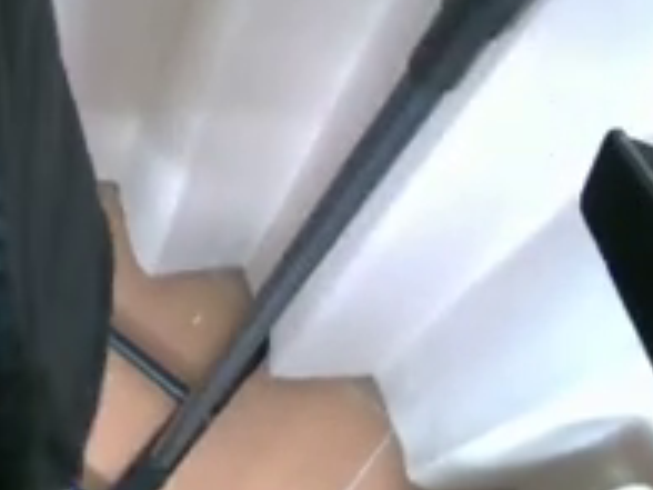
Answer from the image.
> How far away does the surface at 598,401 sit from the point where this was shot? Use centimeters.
101.9 cm
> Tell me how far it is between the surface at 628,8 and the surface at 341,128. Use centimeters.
34.9 cm
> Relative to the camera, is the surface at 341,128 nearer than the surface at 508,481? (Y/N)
Y
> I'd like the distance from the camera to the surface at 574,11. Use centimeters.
70.8 cm
